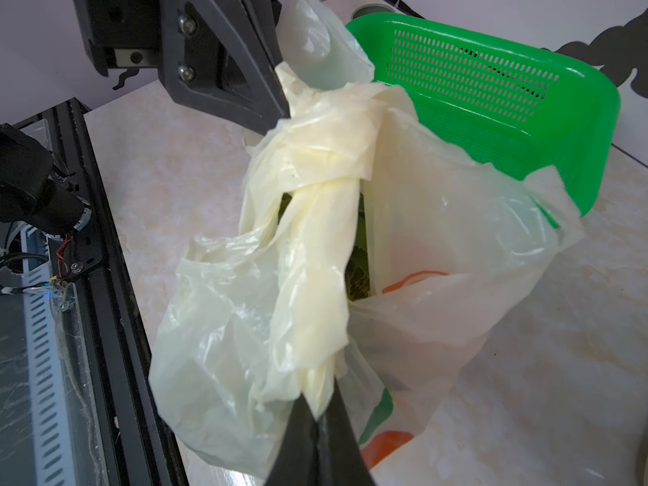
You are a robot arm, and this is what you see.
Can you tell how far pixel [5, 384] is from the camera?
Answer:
That's 0.327 m.
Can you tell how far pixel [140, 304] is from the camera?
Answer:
That's 0.363 m.
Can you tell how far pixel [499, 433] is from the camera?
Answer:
That's 0.291 m.
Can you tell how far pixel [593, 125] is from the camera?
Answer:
That's 0.328 m.
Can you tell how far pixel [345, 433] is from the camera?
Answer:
That's 0.065 m.
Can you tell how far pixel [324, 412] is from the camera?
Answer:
That's 0.070 m.
